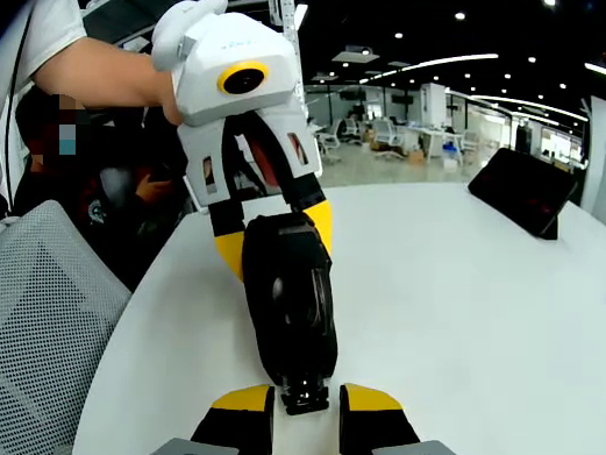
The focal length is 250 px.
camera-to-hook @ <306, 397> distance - 111 mm
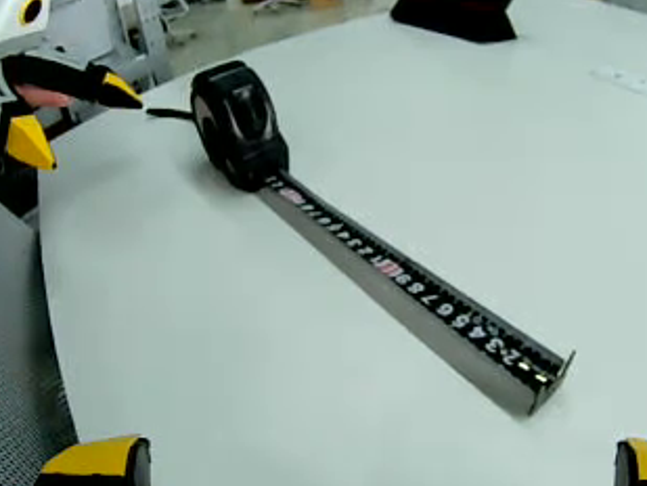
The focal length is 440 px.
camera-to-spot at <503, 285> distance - 215 mm
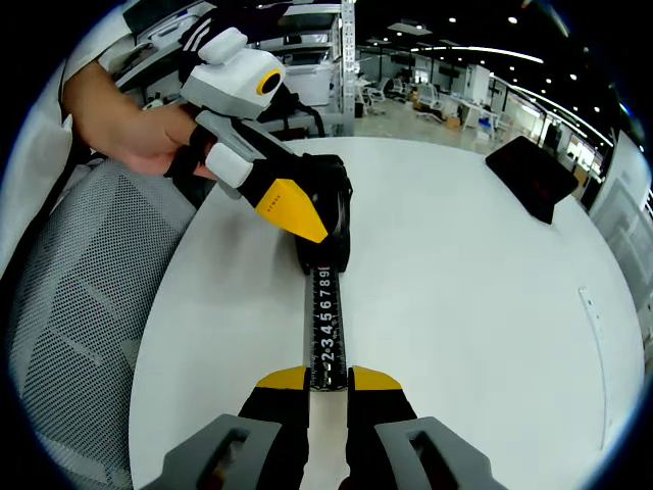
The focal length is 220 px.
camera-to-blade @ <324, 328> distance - 144 mm
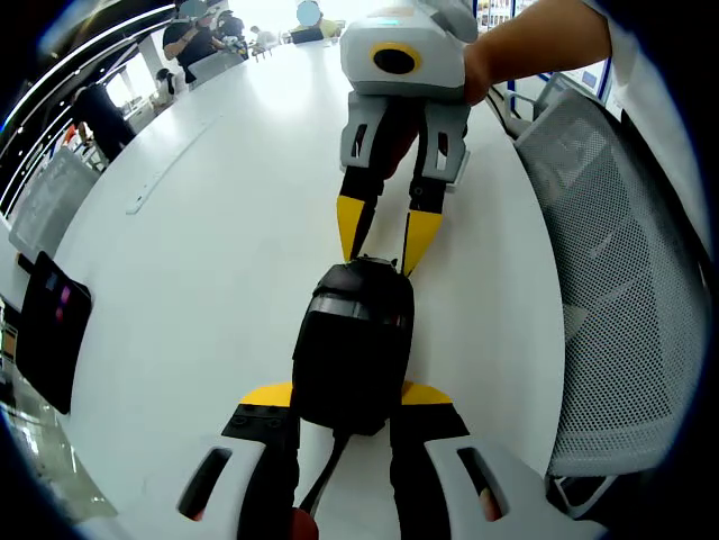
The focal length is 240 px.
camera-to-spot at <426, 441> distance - 61 mm
